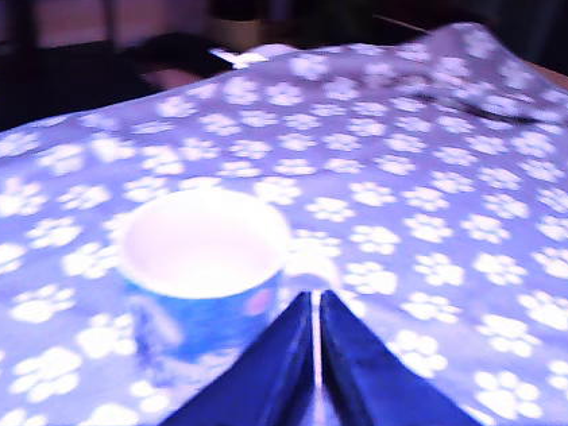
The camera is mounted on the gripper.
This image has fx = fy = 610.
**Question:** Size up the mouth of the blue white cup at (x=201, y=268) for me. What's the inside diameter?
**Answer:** 0.078m

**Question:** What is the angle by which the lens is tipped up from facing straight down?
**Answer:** 54 deg

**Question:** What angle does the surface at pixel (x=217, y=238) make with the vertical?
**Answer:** 8 deg

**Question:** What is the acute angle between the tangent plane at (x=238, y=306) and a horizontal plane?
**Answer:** 88 deg

